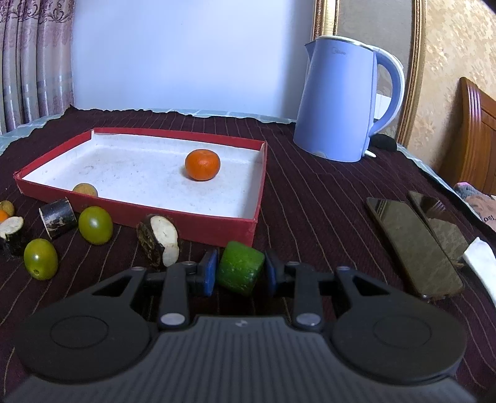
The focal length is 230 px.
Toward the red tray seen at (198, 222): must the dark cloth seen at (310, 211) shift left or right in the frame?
Left.
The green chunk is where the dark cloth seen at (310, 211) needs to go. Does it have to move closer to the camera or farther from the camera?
Closer.
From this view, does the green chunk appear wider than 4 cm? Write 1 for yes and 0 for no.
0
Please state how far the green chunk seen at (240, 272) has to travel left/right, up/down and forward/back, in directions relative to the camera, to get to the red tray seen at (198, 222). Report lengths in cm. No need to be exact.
3 cm left, then 2 cm up, then 5 cm forward.
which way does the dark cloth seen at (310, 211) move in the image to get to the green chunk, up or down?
Down.
